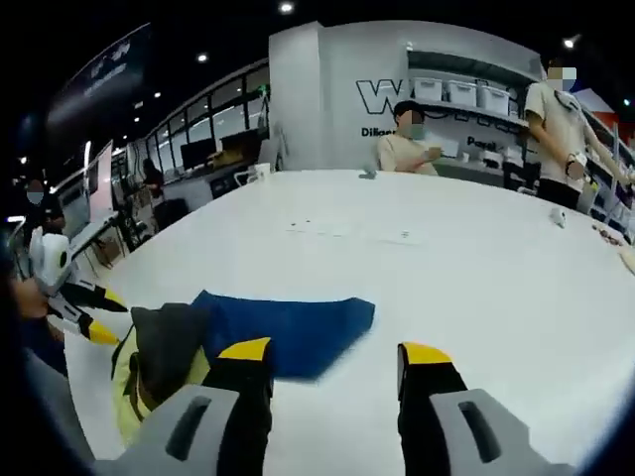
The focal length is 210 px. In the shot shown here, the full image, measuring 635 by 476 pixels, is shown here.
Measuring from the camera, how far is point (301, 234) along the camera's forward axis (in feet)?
1.507

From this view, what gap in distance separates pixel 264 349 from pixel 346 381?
144mm

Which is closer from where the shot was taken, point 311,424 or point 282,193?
point 311,424

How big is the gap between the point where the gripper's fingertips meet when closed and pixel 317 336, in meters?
0.111

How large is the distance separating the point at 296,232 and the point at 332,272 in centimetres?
16.3

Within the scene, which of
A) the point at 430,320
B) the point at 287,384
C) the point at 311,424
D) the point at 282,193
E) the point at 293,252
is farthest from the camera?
the point at 282,193

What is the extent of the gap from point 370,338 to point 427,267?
19.4cm

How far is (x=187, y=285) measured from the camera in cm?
30.0

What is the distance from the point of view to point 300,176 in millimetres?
1053

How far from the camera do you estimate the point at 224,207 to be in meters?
0.633

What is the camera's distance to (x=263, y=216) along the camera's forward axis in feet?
1.804

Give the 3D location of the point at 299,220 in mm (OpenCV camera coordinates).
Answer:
(-71, -66, 527)

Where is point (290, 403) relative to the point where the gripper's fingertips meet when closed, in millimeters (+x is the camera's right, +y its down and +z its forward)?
(-47, 96, 31)

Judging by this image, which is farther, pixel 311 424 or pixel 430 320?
pixel 430 320

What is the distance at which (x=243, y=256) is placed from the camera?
382 millimetres

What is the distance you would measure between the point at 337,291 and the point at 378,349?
0.113 meters

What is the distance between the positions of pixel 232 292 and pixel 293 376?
0.168 m

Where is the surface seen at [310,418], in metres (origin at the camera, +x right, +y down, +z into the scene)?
(-0.016, 0.159, 0.144)

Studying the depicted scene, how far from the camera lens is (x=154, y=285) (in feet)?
0.951

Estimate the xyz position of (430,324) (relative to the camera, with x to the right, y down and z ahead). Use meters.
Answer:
(0.137, 0.104, 0.241)

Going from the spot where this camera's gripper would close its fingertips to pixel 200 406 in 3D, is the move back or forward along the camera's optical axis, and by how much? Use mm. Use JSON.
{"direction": "back", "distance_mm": 89}

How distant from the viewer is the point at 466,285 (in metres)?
0.303

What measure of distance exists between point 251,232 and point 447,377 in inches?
18.57

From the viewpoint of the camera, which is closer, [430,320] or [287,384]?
[287,384]

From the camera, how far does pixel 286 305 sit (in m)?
0.266

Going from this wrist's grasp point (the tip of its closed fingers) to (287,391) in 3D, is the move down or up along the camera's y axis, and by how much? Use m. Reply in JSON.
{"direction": "down", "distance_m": 0.089}

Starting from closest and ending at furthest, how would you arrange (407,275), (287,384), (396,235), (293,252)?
(287,384)
(407,275)
(293,252)
(396,235)
